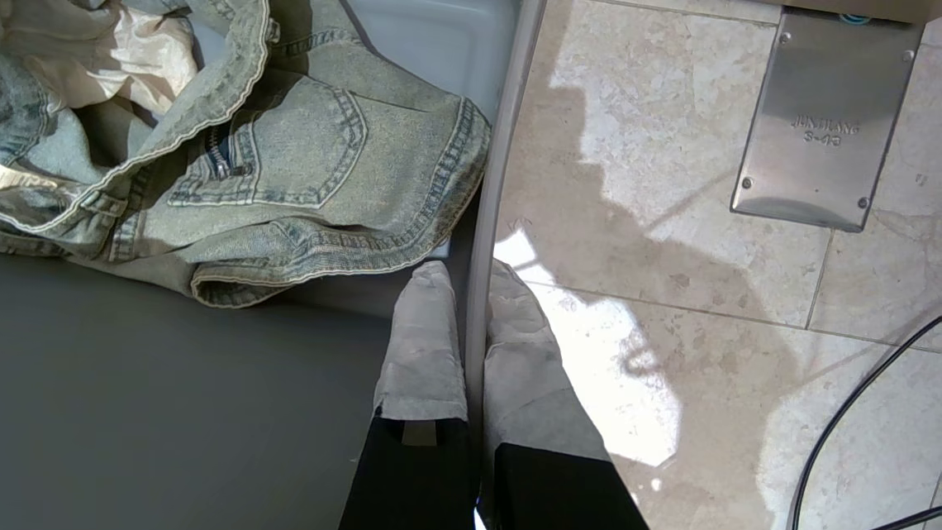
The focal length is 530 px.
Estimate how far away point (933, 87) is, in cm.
55.2
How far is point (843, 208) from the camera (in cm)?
58.8
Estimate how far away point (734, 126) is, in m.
0.59
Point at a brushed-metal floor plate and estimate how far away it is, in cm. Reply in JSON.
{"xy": [840, 64], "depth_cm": 56.3}
